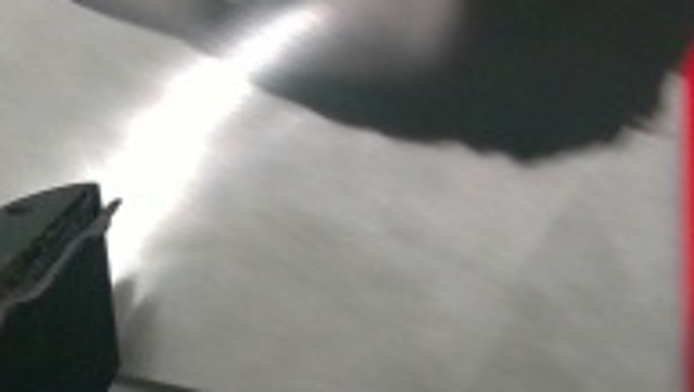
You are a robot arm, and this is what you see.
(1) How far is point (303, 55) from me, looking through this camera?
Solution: about 0.123 m
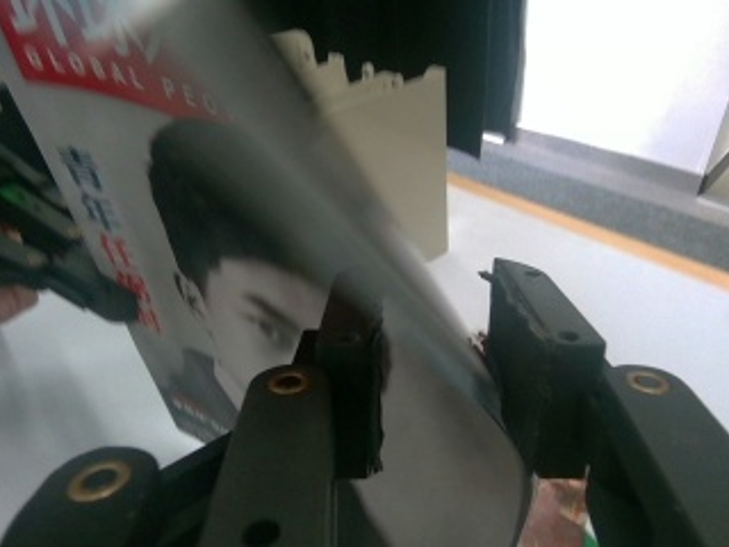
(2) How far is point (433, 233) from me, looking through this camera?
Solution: about 0.448 m
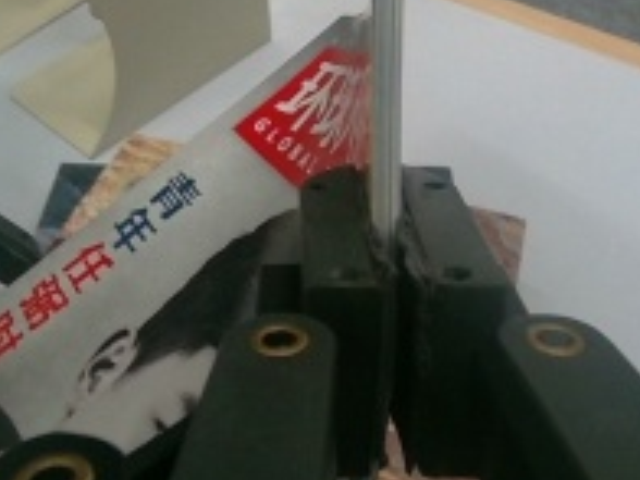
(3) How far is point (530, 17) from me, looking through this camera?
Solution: about 0.469 m
